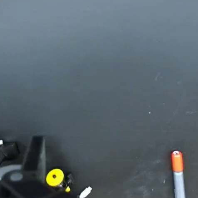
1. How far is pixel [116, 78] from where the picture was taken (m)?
It's 0.513 m away.
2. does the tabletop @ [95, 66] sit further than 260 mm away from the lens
yes
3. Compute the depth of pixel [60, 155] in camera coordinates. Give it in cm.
That's 57.1 cm.
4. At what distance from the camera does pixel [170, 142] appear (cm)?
Around 56.8 cm.
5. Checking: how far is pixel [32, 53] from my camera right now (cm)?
Close to 49.0 cm.
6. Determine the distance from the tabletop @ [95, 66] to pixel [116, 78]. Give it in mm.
About 41 mm.
